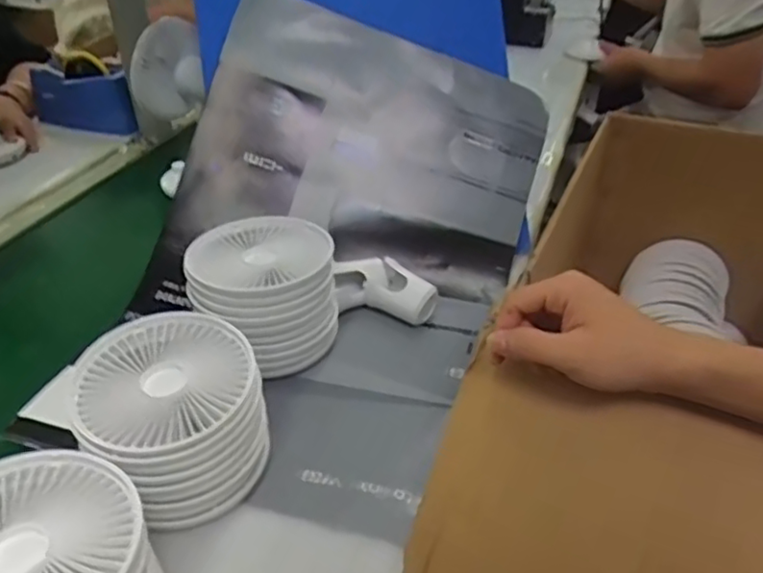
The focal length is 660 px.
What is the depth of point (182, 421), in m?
0.463
